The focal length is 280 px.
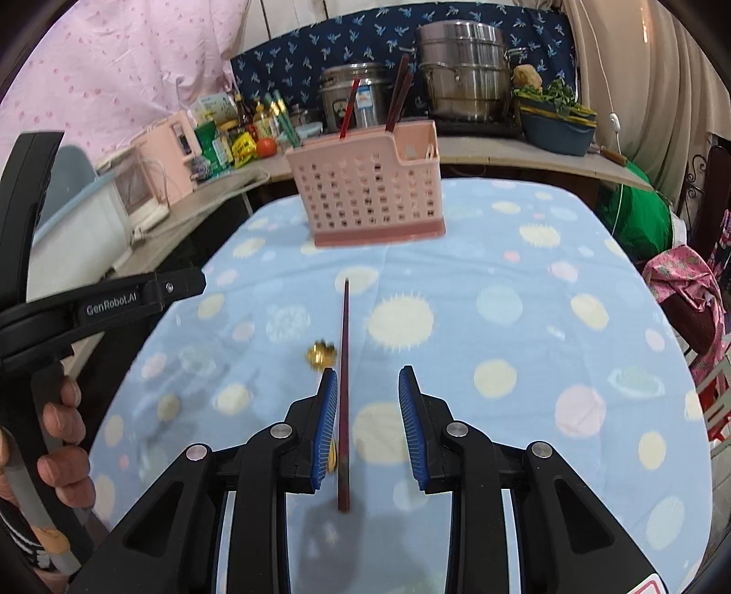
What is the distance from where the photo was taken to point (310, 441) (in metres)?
0.076

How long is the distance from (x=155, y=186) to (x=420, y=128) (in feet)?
2.233

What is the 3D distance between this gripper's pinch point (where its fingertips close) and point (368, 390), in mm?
97

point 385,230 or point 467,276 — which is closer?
point 467,276

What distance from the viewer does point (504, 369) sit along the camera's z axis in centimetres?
20.7

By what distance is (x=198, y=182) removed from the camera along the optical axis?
0.728 metres

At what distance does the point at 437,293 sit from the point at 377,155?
0.170 metres

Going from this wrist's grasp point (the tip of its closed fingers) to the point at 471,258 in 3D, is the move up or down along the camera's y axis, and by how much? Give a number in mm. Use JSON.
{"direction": "up", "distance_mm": 93}

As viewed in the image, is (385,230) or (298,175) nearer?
(298,175)

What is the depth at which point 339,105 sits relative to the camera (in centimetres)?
72.3

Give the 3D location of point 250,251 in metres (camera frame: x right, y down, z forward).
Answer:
(-0.195, -0.091, 0.435)

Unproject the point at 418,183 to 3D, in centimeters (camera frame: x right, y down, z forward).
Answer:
(6.0, -14.8, 31.2)

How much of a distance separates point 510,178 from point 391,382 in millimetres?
606

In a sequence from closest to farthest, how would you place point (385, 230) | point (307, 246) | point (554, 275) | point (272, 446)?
point (272, 446), point (554, 275), point (385, 230), point (307, 246)

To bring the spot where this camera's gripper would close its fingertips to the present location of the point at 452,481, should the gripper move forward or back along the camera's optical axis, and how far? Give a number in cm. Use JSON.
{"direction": "back", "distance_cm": 6.6}

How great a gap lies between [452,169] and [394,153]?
1.181ft

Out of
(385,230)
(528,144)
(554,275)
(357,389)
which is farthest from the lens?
(528,144)

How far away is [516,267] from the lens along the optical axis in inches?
11.29

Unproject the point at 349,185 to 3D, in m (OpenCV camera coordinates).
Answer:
(-0.022, -0.149, 0.324)

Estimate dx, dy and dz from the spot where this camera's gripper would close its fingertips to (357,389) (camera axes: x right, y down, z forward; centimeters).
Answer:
(-0.9, 3.0, 9.6)

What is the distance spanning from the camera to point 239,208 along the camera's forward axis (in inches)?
26.49

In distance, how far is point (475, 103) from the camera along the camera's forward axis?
0.587m

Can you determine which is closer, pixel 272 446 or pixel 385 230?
pixel 272 446

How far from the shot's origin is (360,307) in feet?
0.952

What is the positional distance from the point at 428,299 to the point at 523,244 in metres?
0.160

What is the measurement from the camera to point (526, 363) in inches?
8.07

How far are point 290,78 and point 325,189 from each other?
1.046 metres
